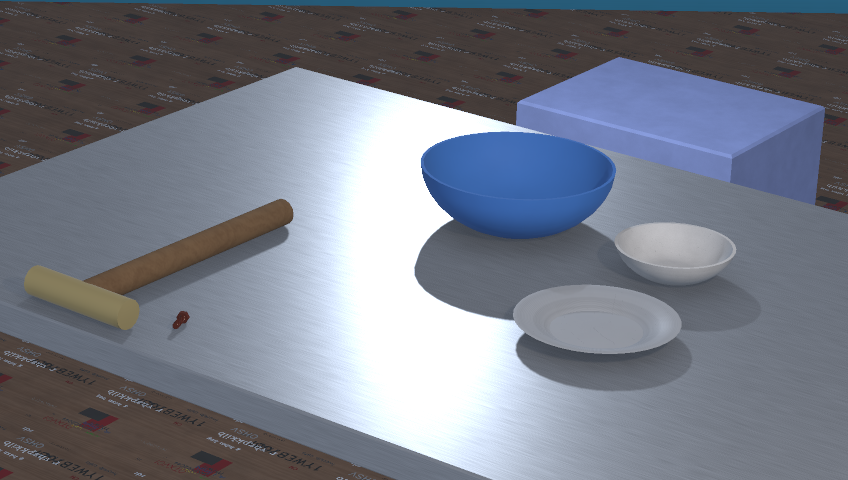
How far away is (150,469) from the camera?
3.38 metres

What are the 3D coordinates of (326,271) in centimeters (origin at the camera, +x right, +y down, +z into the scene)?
(-8.7, 2.8, 210.0)

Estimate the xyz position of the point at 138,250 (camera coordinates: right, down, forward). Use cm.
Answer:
(-25.8, 0.9, 213.0)

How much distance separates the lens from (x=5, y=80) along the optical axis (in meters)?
4.97

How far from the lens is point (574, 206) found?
7.011 ft

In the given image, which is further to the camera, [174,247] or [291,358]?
[174,247]

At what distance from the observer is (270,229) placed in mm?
2167

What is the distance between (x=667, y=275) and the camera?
206.8 centimetres

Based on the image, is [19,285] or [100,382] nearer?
[19,285]

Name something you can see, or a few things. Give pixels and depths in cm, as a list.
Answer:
- bowl [674, 252]: 215.0 cm
- plate [597, 319]: 201.4 cm

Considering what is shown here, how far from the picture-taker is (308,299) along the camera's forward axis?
204.1 centimetres

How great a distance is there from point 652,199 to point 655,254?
15.7 cm

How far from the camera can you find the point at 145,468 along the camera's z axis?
3.39 m

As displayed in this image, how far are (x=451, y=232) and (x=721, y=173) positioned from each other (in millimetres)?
1183

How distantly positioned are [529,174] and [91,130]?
2.54 m

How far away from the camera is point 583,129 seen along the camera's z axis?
3.43 metres

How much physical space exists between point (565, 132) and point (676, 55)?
1897 mm

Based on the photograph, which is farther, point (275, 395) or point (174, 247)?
point (174, 247)
